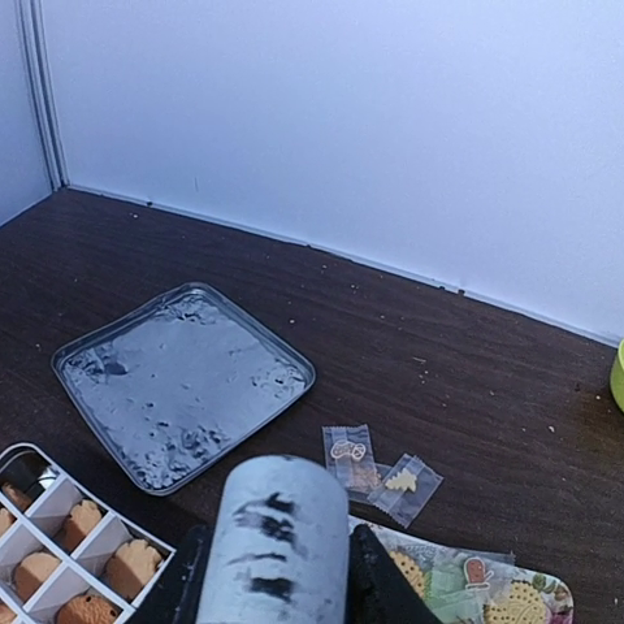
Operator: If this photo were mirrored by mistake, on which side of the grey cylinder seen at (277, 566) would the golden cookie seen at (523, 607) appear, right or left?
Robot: left
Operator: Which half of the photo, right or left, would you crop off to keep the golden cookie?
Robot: left
